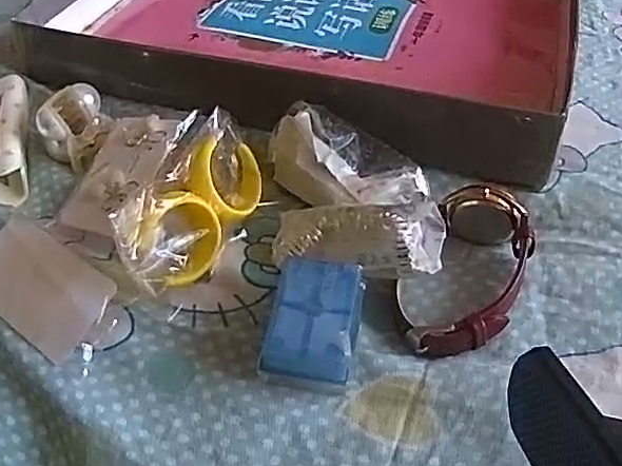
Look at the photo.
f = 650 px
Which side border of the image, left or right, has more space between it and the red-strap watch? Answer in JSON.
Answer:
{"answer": "left"}
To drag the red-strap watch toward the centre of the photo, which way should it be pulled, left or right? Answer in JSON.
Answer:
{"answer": "left"}
